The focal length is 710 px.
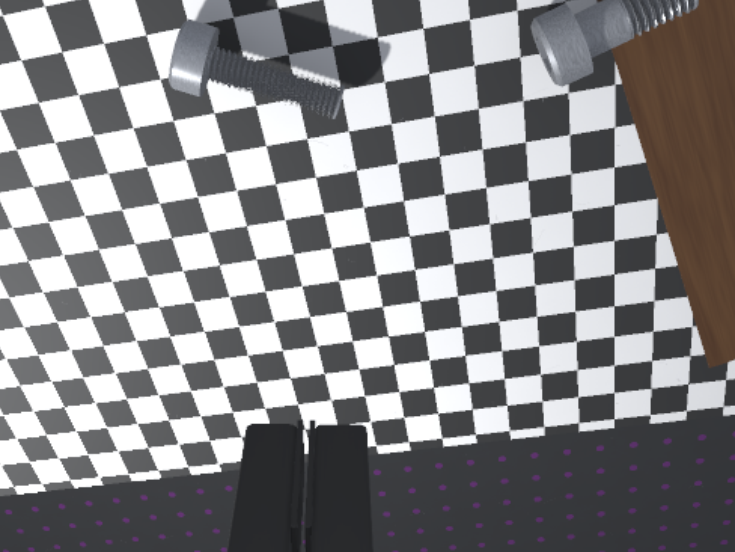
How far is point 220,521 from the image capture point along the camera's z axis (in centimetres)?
138.4

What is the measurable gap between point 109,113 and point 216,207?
6.8cm

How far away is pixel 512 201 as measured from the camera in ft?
1.174

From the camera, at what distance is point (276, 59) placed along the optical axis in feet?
1.047

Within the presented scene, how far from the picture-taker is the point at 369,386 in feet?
1.380

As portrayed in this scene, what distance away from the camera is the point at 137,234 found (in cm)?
36.6

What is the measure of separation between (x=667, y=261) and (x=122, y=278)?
0.289 m

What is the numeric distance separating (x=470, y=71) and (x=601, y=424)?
9.16 inches

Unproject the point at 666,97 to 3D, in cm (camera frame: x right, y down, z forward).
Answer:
(13.5, -8.2, 33.0)

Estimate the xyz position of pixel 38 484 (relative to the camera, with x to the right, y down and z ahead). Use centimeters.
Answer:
(-22.0, 13.9, 46.5)

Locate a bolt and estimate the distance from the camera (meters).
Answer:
[220, 65], 0.301 meters

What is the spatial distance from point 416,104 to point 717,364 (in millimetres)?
230

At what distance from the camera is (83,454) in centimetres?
45.0

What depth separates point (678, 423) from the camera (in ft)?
4.096

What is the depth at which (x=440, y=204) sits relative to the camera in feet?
1.176
